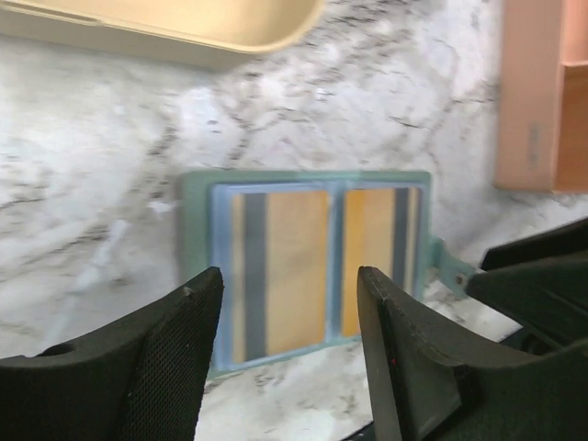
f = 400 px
1. Depth reading at point (x=42, y=327) (cm)? Number only.
16.6
2. For point (x=311, y=409) and point (x=93, y=390), which is farther from the camera?
point (x=311, y=409)
3. how far away is point (x=211, y=143) from the camera in this shot
Report lengths in cm. Number only.
18.9
4. distance from camera to point (x=308, y=142) (cm)? Number only.
21.3
